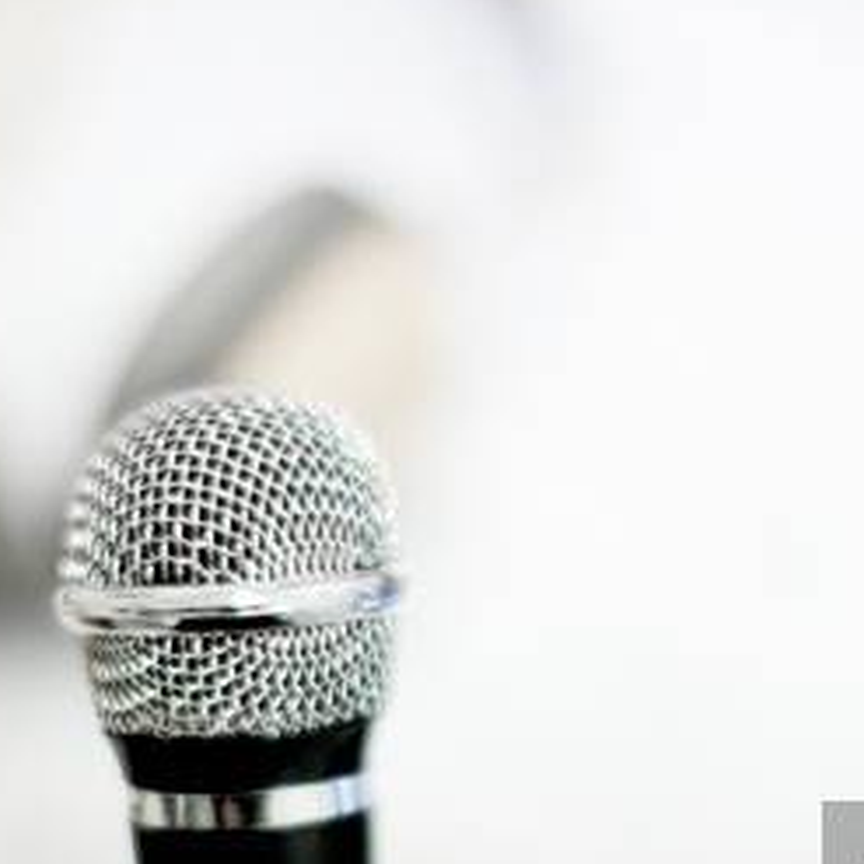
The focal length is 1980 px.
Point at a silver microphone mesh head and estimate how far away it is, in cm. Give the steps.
Pixel: (232, 536)
Endpoints: (218, 390), (246, 736)
Span in the image = √((246 − 218)² + (736 − 390)²) = 347 px
True span ≈ 4.6 cm
Depth = focal length × true span / span in the image = 1980 × 4.6 / 347 = 26.2 cm
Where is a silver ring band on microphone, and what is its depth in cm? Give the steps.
Pixel: (229, 606)
Endpoints: (57, 613), (400, 596)
Span in the image = √((400 − 57)² + (613 − 596)²) = 343 px
True span ≈ 4.4 cm
Depth = focal length × true span / span in the image = 1980 × 4.4 / 343 = 25.4 cm
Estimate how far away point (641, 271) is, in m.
0.433
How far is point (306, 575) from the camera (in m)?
0.261
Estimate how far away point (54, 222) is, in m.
0.465
